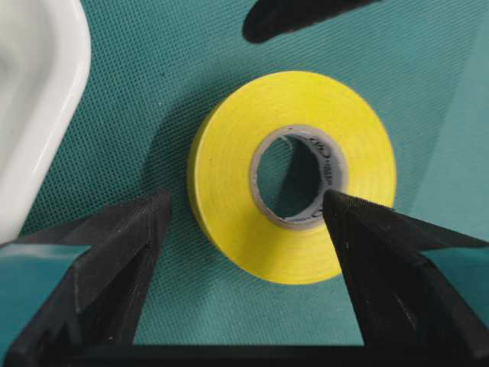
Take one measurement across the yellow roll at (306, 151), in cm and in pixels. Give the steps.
Actual size ≈ 6.6 cm
Edges: (226, 256), (353, 91)
Size in the image = √((353 − 226)² + (256 − 91)²) = 208 px
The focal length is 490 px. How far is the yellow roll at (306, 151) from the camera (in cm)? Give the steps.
Depth = focal length × actual size / size in the image = 490 × 6.6 / 208 = 15.5 cm
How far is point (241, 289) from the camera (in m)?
0.181
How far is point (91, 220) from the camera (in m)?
0.124
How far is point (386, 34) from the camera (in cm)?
19.2
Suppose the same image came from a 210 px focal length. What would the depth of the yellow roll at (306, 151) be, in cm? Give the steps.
Depth = focal length × actual size / size in the image = 210 × 6.6 / 208 = 6.7 cm
